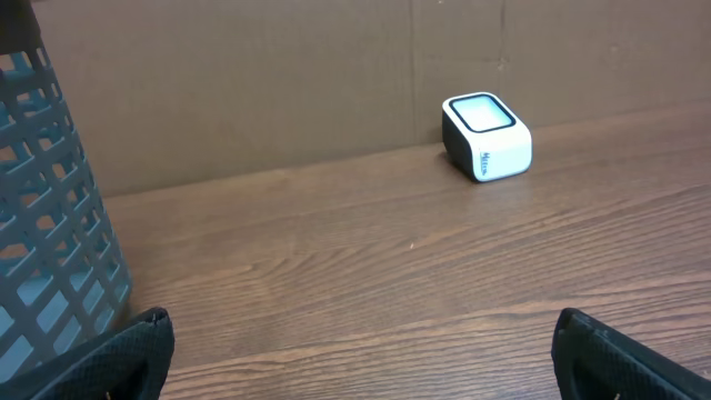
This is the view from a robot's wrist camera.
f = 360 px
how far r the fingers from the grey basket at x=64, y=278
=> 24.4 centimetres.
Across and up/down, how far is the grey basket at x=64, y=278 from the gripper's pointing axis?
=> 19.6 centimetres left; 8.0 centimetres down.
